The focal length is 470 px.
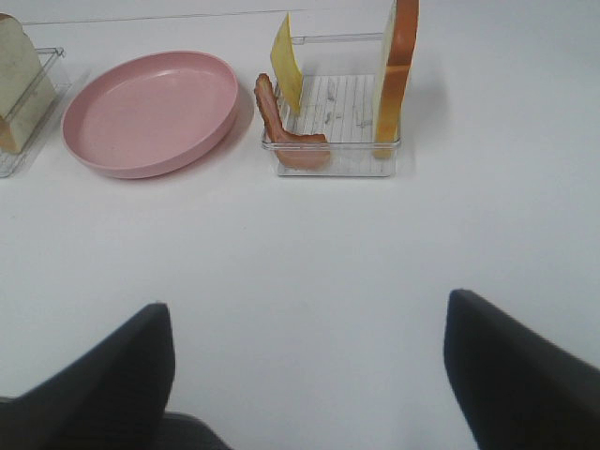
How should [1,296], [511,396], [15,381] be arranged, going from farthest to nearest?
1. [1,296]
2. [15,381]
3. [511,396]

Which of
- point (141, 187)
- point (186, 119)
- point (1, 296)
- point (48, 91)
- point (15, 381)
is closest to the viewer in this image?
point (15, 381)

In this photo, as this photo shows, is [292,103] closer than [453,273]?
No

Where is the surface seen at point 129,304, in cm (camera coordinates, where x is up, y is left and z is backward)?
(-8.3, 14.6, -40.7)

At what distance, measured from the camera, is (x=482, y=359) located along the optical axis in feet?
0.324

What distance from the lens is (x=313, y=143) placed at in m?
0.446

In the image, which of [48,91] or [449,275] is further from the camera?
[48,91]

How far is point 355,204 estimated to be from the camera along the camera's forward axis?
44.9 cm

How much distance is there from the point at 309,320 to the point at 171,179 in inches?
8.89

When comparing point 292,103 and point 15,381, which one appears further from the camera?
point 292,103

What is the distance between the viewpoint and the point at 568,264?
14.99 inches

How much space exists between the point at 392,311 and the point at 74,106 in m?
0.439

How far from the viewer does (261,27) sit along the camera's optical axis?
2.228 feet

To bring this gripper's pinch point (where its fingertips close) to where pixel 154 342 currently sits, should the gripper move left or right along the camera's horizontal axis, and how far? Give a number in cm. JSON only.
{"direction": "left", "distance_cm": 3.7}

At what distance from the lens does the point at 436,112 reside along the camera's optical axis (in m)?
0.519

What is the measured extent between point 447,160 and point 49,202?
1.364 feet

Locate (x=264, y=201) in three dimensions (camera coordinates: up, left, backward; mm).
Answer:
(7, 35, -465)

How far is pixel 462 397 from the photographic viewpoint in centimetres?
11.1

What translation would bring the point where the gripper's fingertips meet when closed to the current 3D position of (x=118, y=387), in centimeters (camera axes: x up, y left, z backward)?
(0.5, 3.9, 2.8)

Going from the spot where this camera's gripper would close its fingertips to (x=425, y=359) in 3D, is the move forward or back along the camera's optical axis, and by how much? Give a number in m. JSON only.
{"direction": "forward", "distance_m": 0.229}

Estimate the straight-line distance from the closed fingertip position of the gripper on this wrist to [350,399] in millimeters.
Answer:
240

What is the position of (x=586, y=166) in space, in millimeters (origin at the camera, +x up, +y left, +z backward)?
(39, -270, -446)

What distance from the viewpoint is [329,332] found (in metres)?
0.367

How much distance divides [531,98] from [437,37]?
157 millimetres

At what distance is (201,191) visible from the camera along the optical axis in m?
0.485

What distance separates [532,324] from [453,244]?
0.088 m

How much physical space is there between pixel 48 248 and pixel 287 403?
0.926ft
